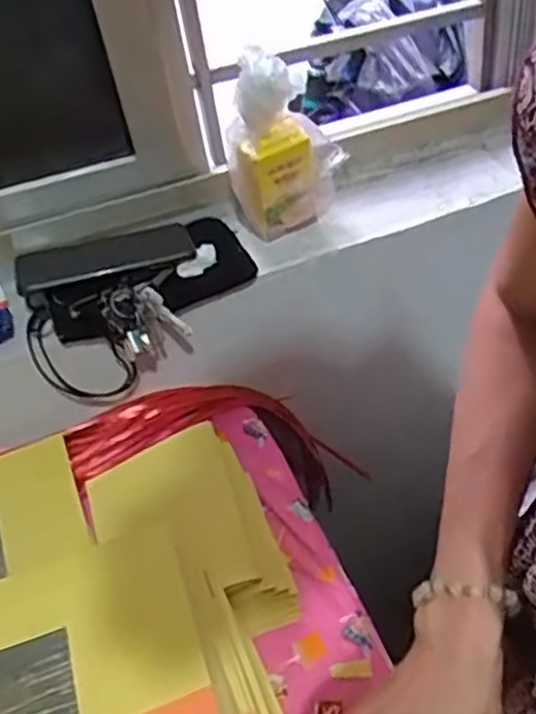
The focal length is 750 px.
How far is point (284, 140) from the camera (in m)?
0.726
